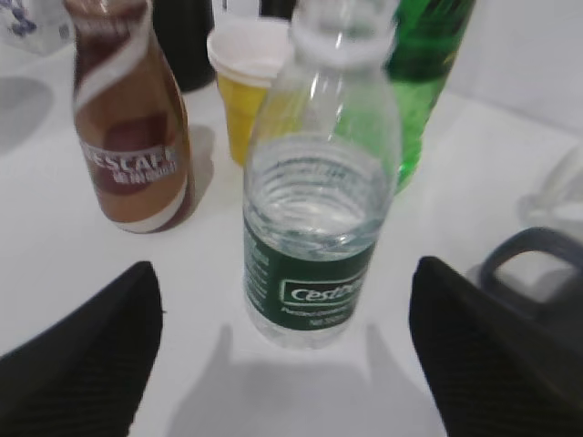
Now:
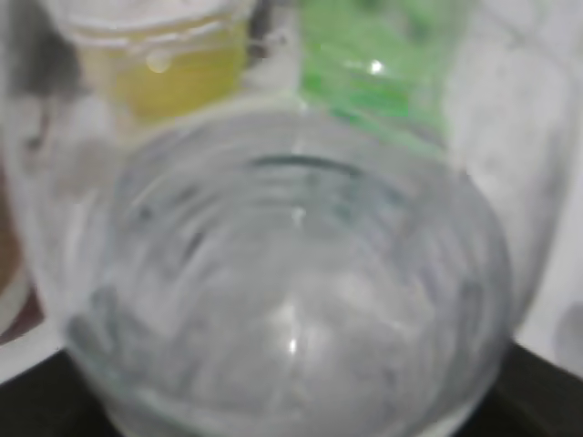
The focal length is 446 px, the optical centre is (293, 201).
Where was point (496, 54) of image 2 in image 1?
[478, 110]
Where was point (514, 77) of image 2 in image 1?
[485, 128]
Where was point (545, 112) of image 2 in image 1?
[498, 154]
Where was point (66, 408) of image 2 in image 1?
on the gripper
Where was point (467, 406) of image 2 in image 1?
on the gripper
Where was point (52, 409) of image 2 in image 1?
on the gripper
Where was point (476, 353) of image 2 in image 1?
on the gripper
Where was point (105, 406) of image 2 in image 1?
on the gripper
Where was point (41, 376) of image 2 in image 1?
on the gripper
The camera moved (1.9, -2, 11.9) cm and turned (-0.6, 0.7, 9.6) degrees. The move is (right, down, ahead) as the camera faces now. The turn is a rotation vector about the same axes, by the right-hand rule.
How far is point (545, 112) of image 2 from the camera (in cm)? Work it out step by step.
Match in image 1: (498, 154)
Lens distortion: small
Without the rotation = (498, 154) rotated by (0.6, -0.7, -9.6) degrees = (481, 117)
Disparity in x = 481 − 545 = -64 px
Pixels from centre = 481 − 293 = 188 px
Depth = (focal length × move right − pixels from centre × move ahead) ÷ disparity = (446 × 1.9 − 188 × 11.9) ÷ (-64) = (847.4 − 2237.2) ÷ (-64) = -1389.8 ÷ (-64) = 21.7 cm
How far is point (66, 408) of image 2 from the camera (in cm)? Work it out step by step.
Match in image 1: it moves with the camera, so can't triangulate
Estimated depth ≈ 6.1 cm
